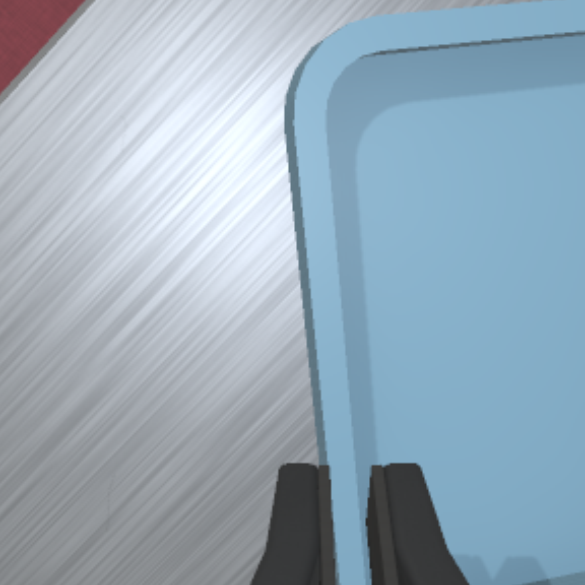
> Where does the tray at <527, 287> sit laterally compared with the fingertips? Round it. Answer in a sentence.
That's 6 centimeters to the right.
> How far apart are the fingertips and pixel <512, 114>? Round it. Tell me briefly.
12 centimeters in a straight line.
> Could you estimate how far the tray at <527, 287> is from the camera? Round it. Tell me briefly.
Estimated at 20 centimeters.
